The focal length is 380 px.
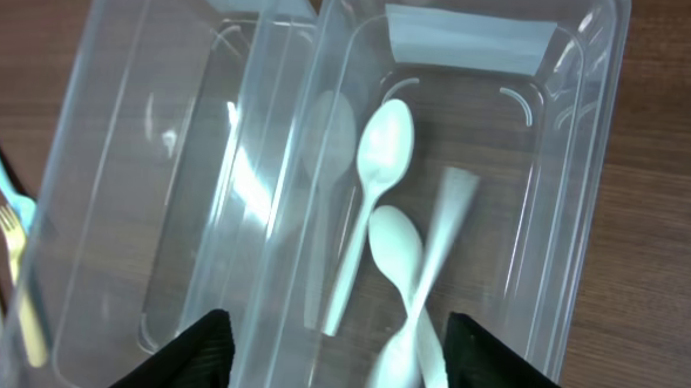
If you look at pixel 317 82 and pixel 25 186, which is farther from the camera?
pixel 25 186

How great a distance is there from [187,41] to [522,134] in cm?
26.5

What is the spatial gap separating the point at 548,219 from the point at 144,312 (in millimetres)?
315

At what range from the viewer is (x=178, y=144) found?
323 millimetres

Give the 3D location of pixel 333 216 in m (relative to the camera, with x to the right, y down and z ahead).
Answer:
(-0.009, 0.016, 0.278)

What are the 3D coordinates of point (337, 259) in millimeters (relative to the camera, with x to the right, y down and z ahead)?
(-6, 47, 274)

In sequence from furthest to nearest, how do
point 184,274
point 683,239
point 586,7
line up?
1. point 184,274
2. point 683,239
3. point 586,7

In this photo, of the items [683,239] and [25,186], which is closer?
[683,239]

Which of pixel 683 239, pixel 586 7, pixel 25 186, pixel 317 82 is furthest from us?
pixel 25 186

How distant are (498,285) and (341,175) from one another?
0.420ft

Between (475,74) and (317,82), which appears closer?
(317,82)

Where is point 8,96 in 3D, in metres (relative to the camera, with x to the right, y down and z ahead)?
(-0.356, -0.103, 0.390)

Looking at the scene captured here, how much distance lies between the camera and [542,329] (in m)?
0.235

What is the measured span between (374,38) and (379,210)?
0.369 ft

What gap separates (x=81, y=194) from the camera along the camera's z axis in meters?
0.257

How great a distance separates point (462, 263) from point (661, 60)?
17.3 cm

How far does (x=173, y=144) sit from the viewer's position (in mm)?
322

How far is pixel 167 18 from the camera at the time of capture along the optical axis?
282 mm

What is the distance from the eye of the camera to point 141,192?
31.0 cm

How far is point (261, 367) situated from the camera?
28.1 cm

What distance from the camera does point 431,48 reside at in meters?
0.239

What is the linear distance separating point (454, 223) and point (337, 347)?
11.9 centimetres

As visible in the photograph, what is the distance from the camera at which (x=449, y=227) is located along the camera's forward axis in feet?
0.821
